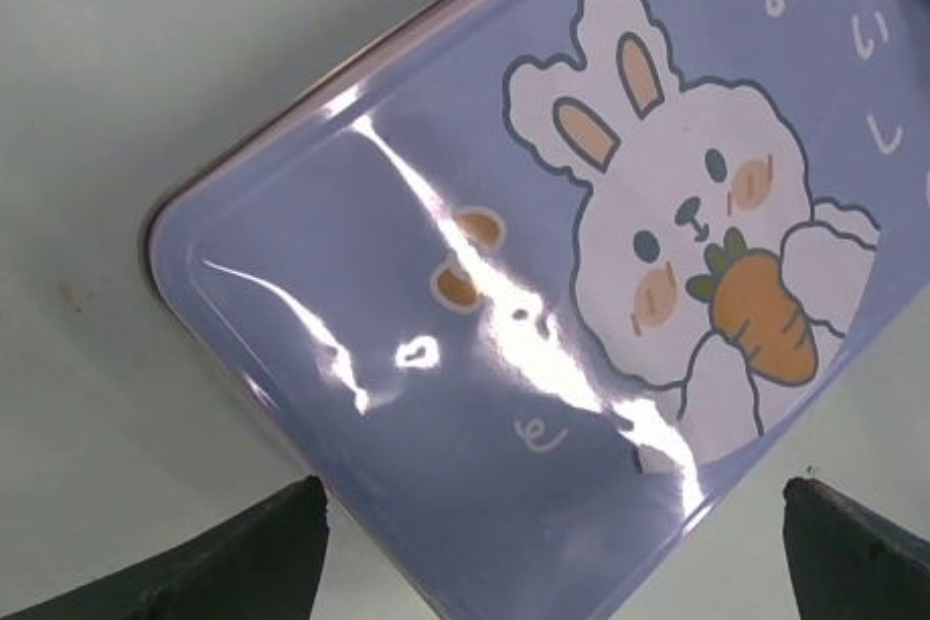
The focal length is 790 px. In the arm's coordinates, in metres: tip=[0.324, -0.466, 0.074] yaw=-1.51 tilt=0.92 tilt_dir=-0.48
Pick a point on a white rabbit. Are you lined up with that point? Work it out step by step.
White rabbit: pixel (689, 169)
Spot straight below the gripper: (535, 487)
Gap right in the image ≈ 0.036 m
Gap up in the image ≈ 0.062 m
Image right, in the arm's axes = (cos(yaw), sin(yaw)) = (cos(-1.51), sin(-1.51)) = (0.061, -0.998)
Image up, in the arm's axes = (-sin(yaw), cos(yaw)) = (0.998, 0.061)
Move = gap right × image right + gap up × image up = 0.036 × (0.061, -0.998) + 0.062 × (0.998, 0.061) = (0.064, -0.032) m
Target = tip + move = (0.324, -0.466) + (0.064, -0.032) = (0.388, -0.498) m
Length of the move = √(0.064² + (-0.032)²) = 0.072 m
Lined up (within 0.02 m)? 0.072 ≥ 0.02, so no
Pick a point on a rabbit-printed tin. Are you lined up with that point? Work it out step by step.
Rabbit-printed tin: pixel (537, 270)
Spot straight below the gripper: (535, 487)
Gap right in the image ≈ 0.001 m
Gap up in the image ≈ 0.041 m
Image right, in the arm's axes = (cos(yaw), sin(yaw)) = (cos(-1.51), sin(-1.51)) = (0.061, -0.998)
Image up, in the arm's axes = (-sin(yaw), cos(yaw)) = (0.998, 0.061)
Move = gap right × image right + gap up × image up = 0.001 × (0.061, -0.998) + 0.041 × (0.998, 0.061) = (0.041, 0.002) m
Target = tip + move = (0.324, -0.466) + (0.041, 0.002) = (0.365, -0.464) m
Length of the move = √(0.041² + 0.002²) = 0.041 m
Lined up (within 0.02 m)? 0.041 ≥ 0.02, so no
